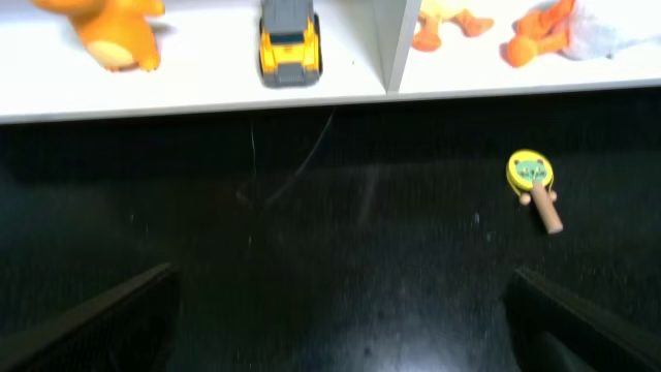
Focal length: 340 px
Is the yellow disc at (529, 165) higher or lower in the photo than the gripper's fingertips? Higher
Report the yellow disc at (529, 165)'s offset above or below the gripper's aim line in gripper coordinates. Down by 0.082 metres
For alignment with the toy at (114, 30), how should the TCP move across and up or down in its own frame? Left by 0.209 metres; up by 0.066 metres
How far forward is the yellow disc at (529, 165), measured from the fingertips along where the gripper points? Approx. 0.315 metres
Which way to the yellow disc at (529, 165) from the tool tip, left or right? Right
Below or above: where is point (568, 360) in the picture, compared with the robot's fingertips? Below
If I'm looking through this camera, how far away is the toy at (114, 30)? Approx. 0.304 metres
